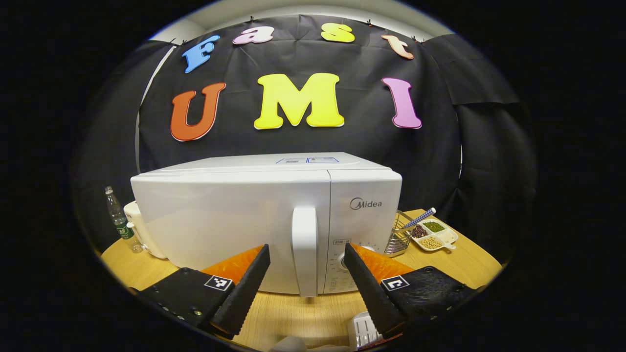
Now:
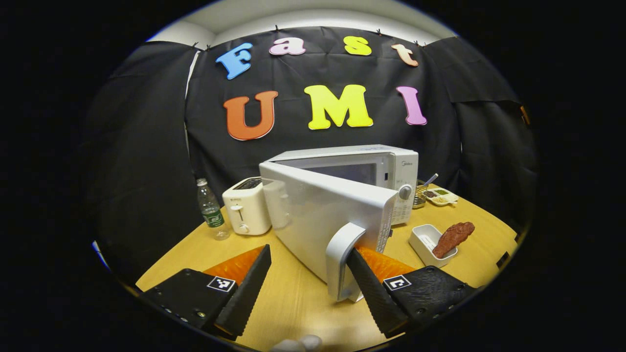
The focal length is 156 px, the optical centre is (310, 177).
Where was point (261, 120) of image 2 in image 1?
[202, 117]
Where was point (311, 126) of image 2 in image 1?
[257, 124]
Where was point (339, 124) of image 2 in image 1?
[295, 122]
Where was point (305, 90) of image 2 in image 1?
[259, 80]
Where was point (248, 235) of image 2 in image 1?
[153, 256]
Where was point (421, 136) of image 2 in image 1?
[413, 145]
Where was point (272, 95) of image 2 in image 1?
[219, 87]
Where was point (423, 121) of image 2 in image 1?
[417, 124]
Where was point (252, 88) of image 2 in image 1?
[204, 81]
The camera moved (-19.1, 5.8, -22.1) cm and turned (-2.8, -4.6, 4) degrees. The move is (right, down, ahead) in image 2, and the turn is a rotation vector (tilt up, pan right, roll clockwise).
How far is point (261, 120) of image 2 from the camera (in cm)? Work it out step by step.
Same point in image 1: (202, 117)
Lens distortion: too large to triangulate
Estimated depth ≈ 77.6 cm
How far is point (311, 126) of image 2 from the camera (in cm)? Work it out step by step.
Same point in image 1: (257, 124)
Lens distortion: too large to triangulate
Estimated depth ≈ 80.0 cm
